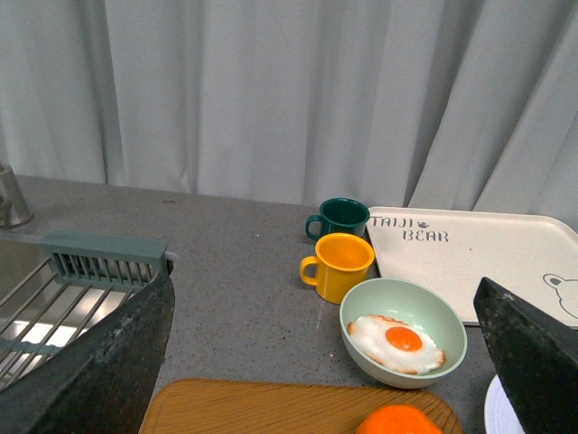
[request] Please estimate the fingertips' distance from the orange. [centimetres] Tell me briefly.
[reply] Close to 24.6 centimetres.
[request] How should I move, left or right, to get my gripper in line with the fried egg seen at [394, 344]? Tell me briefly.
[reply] Right, as far as I can tell.
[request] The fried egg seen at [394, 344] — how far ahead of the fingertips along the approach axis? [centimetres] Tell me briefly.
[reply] About 19.8 centimetres, forward only.
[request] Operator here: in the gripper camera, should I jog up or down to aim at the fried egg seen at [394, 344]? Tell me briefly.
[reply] Down, in the camera frame.
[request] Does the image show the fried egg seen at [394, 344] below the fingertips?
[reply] Yes.
